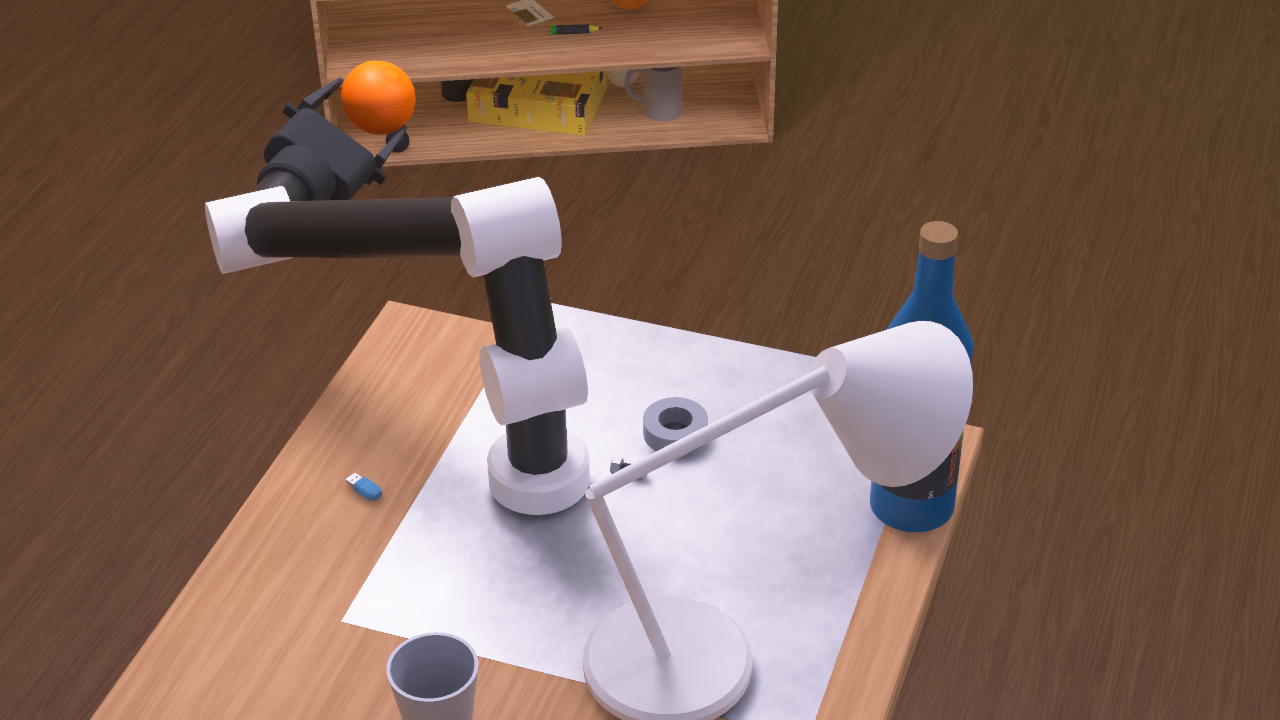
<question>Estimate the camera's range to the plug at pixel x=364, y=487.
a. 6.2 ft
b. 2.9 ft
c. 1.4 ft</question>
<answer>a. 6.2 ft</answer>
<question>Where along the depth axis is pixel x=317, y=80, counting from the camera?
a. 12.9 ft
b. 21.3 ft
c. 57.7 ft
d. 35.0 ft</question>
<answer>a. 12.9 ft</answer>
<question>depth check: pixel x=258, y=164 vs pixel x=677, y=412, which is farther
a. pixel x=258, y=164
b. pixel x=677, y=412</question>
<answer>a. pixel x=258, y=164</answer>
